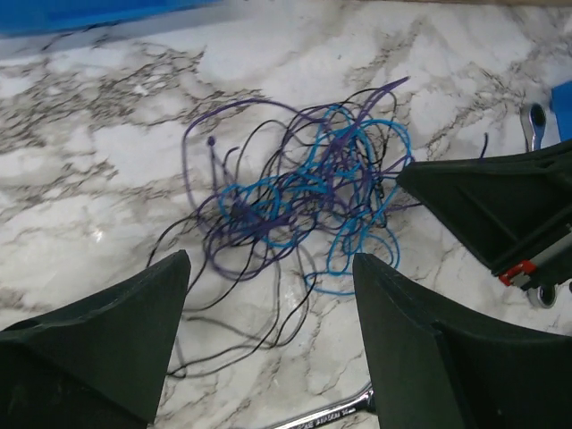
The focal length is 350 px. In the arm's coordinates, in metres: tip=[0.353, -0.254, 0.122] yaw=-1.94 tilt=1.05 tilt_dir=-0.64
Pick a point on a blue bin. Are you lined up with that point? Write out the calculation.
Blue bin: at (21, 15)
Spot straight below the gripper: (216, 262)
Offset right in the image ≈ -0.111 m
Offset up in the image ≈ 0.123 m
Image right, in the arm's axes = (cos(yaw), sin(yaw)) = (cos(-1.94), sin(-1.94)) = (-0.361, -0.933)
Image up, in the arm's axes = (-sin(yaw), cos(yaw)) = (0.933, -0.361)
Move = offset right * image right + offset up * image up = -0.111 * (-0.361, -0.933) + 0.123 * (0.933, -0.361) = (0.155, 0.059) m
Goal = tip + move = (0.353, -0.254) + (0.155, 0.059) = (0.508, -0.195) m
Distance to move = sqrt(0.155^2 + 0.059^2) = 0.166 m
Lined up (within 0.02 m)? 0.166 >= 0.02, so no
